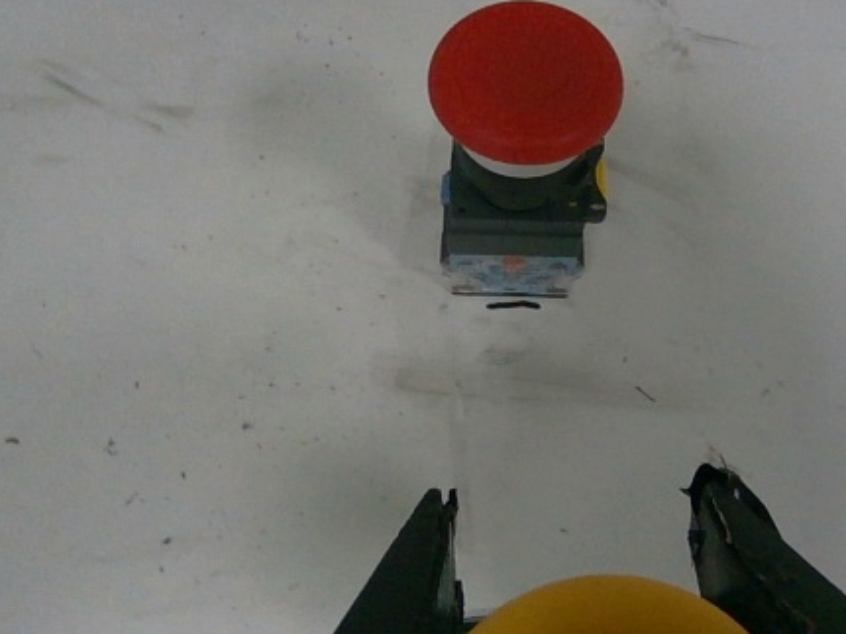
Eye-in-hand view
i wonder if the red-capped button is wider than 20 millimeters
(Y/N)
Y
